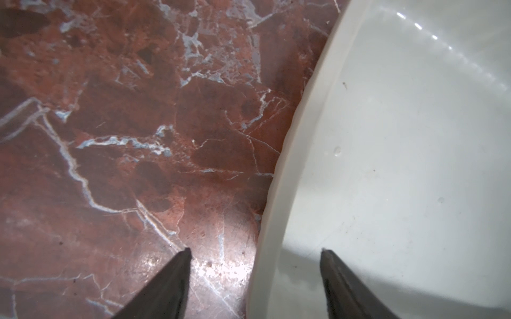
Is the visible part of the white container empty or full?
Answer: The visible part of the white container is empty.
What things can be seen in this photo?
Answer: A white tray-like container, a reddish-brown marbled surface with pale veins, and two dark gripper fingertips are in view.
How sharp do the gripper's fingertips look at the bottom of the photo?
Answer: Blurry and out of focus
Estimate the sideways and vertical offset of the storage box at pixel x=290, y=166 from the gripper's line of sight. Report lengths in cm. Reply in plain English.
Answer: The move is 1.4 cm to the right and 5.3 cm up.
